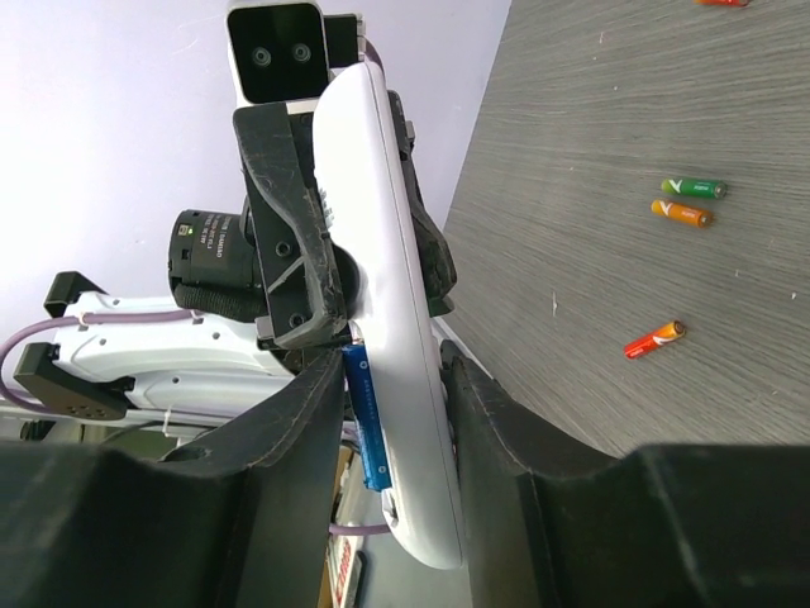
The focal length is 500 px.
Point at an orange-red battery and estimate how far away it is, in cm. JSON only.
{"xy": [673, 329], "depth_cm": 29.9}
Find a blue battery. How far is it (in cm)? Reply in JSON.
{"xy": [356, 360], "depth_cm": 13.8}
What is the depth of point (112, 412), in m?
0.44
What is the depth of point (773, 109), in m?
0.27
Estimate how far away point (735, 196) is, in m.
0.28
